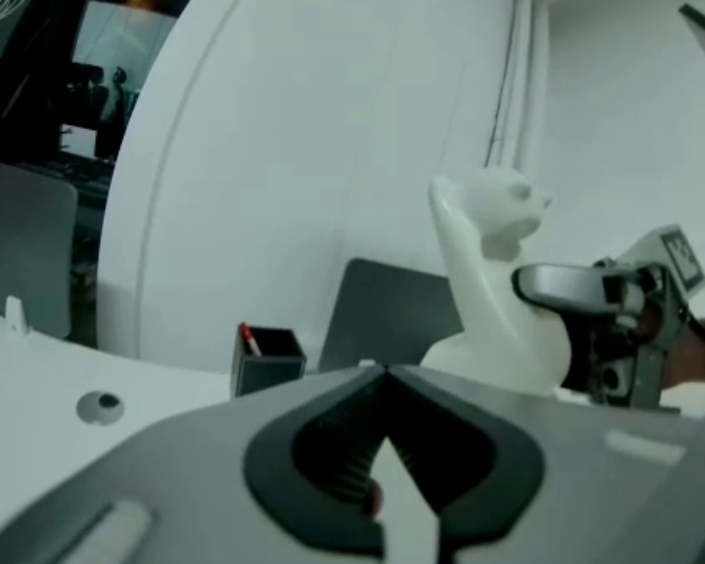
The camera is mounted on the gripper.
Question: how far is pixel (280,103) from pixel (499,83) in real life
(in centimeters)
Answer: Approximately 95.6 cm.

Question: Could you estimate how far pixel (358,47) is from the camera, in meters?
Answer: Approximately 0.506 m.

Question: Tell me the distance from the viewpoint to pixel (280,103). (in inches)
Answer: Approximately 19.3 in.

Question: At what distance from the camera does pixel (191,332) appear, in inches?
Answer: Approximately 22.2 in.

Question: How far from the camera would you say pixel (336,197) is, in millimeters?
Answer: Approximately 627 mm.

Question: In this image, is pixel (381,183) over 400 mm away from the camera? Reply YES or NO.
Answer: YES.

